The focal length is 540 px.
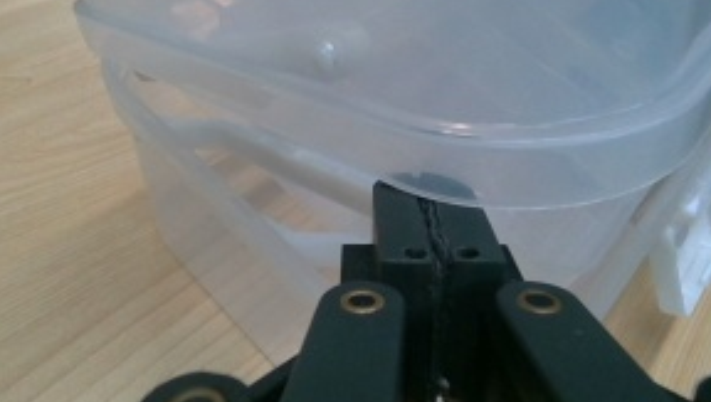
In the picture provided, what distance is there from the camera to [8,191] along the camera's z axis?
0.860 ft

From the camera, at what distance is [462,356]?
8.2 cm

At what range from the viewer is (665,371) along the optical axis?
271 mm

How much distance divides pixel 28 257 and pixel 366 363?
237mm

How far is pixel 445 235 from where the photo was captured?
0.283 feet

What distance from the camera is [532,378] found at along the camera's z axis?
0.061 metres

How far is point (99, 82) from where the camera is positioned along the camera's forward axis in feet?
1.028

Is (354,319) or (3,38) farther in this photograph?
(3,38)

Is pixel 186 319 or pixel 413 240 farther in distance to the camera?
pixel 186 319

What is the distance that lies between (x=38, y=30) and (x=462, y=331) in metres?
0.348

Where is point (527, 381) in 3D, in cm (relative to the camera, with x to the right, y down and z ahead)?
(2.0, 2.1, 6.3)

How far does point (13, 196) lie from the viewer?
261 millimetres

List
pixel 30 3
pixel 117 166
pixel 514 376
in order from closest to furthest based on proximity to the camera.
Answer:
pixel 514 376 → pixel 117 166 → pixel 30 3

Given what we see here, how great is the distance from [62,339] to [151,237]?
0.190 feet

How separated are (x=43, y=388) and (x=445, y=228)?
0.658 ft

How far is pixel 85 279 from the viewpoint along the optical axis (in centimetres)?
24.4

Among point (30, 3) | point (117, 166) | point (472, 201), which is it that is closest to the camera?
point (472, 201)

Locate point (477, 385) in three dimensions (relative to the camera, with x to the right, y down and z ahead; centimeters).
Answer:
(1.9, 2.8, 8.3)

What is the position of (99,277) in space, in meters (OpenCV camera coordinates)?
(-0.116, 0.035, 0.246)

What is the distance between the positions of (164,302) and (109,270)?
3.0 cm

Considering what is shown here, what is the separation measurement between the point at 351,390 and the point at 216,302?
203mm

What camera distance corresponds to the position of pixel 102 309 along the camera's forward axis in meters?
0.238

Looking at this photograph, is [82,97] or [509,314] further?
[82,97]
